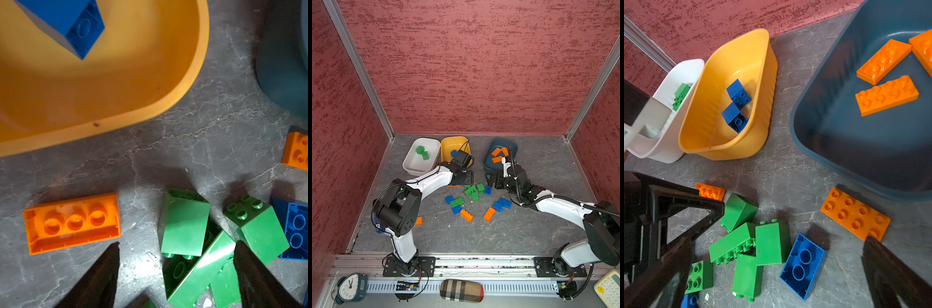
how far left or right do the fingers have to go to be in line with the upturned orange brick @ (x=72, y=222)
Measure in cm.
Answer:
left: 7.9 cm
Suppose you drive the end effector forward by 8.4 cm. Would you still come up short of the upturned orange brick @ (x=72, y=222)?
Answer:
no
